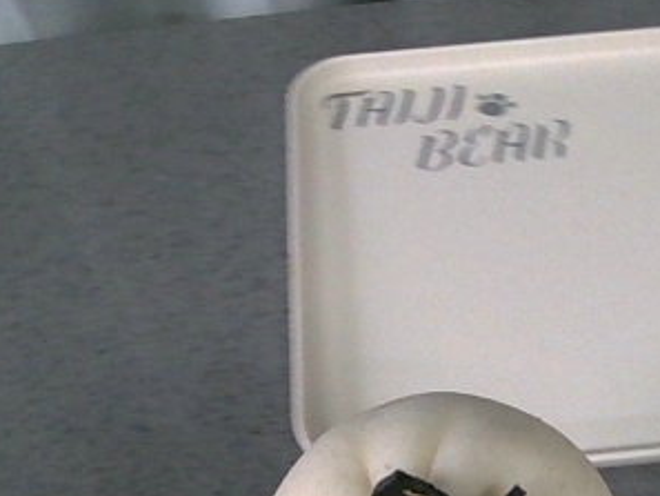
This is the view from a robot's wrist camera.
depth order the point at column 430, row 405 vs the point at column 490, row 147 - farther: the point at column 490, row 147
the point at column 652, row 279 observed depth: 41.1 centimeters
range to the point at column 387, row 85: 52.4 centimeters
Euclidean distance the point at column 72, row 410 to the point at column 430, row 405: 29.6 centimeters
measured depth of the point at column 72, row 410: 37.6 centimeters
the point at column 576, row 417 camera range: 35.6 centimeters
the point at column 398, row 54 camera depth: 52.5 centimeters
